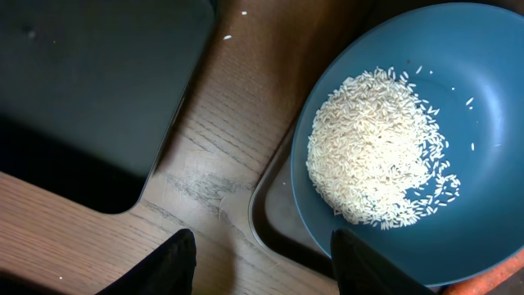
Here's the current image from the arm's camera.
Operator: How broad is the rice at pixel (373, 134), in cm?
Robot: 10.7 cm
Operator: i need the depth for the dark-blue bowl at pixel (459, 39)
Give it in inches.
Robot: 7.4 in
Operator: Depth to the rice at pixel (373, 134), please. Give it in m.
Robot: 0.216 m
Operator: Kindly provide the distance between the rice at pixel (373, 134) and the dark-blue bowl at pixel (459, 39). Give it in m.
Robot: 0.088 m
